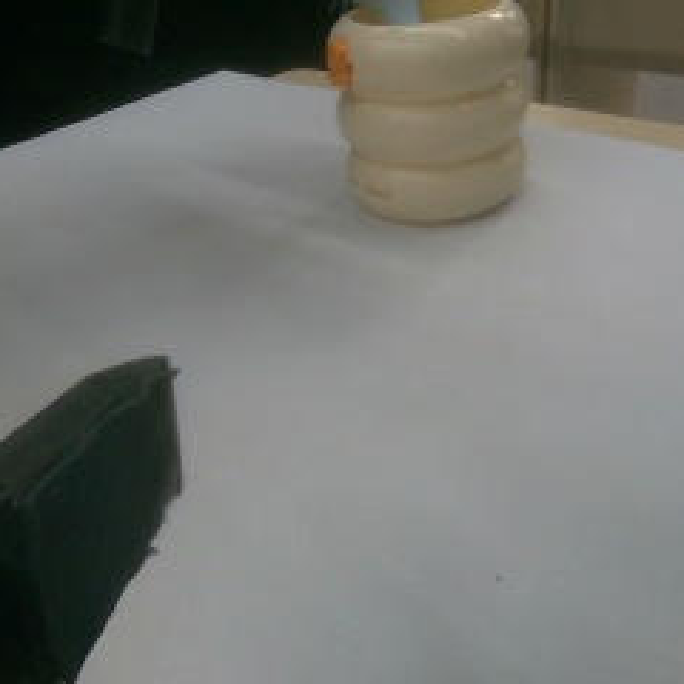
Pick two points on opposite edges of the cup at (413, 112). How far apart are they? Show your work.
Actual size: about 9.7 cm
Opposite edges: (337, 112), (525, 112)
Size in the image = 525 - 337 = 188 px
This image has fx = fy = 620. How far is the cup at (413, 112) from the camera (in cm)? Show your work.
Distance = focal length * actual size / size in the image = 620 * 9.7 / 188 = 32.0 cm
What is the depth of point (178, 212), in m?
0.382
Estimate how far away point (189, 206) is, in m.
0.388
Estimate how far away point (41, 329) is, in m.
0.294
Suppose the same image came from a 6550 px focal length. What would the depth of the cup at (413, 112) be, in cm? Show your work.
Distance = focal length * actual size / size in the image = 6550 * 9.7 / 188 = 338.0 cm
